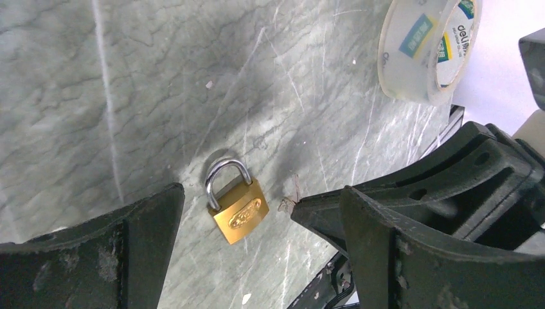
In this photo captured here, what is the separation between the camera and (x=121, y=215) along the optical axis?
97mm

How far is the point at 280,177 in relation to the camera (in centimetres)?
21.2

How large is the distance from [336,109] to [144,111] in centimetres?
15.4

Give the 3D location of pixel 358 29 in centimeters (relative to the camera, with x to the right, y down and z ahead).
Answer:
(6.8, -9.9, 21.6)

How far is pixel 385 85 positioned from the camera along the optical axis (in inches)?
10.61

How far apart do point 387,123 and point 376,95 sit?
5.1cm

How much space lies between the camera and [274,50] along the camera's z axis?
0.168m

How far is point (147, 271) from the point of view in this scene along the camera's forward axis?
10.6cm

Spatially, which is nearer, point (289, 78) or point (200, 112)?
point (200, 112)

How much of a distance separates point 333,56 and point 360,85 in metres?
0.051

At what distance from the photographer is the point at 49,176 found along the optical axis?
113mm

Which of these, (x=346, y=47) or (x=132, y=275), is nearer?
(x=132, y=275)

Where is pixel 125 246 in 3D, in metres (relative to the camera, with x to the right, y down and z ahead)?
(-0.048, 0.030, 0.091)

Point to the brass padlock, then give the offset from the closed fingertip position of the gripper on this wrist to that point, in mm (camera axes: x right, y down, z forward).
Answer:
[236,210], offset (-16, 17, 26)

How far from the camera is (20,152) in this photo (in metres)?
0.104

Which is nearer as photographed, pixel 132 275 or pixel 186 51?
pixel 132 275

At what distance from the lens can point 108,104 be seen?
118mm

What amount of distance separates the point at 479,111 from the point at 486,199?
0.454 metres
